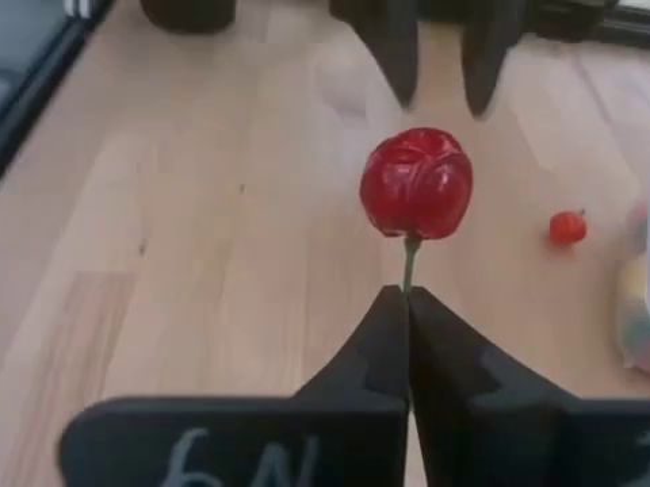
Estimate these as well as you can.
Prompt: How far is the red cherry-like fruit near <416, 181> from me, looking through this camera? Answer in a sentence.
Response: From the viewpoint of this photo, the red cherry-like fruit near <416, 181> is 95 mm away.

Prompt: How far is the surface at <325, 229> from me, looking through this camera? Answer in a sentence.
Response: From the viewpoint of this photo, the surface at <325, 229> is 292 mm away.

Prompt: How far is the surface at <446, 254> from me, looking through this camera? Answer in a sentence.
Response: From the viewpoint of this photo, the surface at <446, 254> is 289 mm away.

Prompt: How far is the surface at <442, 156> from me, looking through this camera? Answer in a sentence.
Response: From the viewpoint of this photo, the surface at <442, 156> is 95 mm away.

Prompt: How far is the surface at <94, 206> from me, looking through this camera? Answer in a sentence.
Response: From the viewpoint of this photo, the surface at <94, 206> is 285 mm away.

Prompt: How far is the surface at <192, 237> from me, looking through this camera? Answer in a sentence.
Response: From the viewpoint of this photo, the surface at <192, 237> is 278 mm away.

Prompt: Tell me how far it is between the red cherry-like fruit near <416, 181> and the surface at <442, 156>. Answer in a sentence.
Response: The straight-line distance between the red cherry-like fruit near <416, 181> and the surface at <442, 156> is 8 mm.

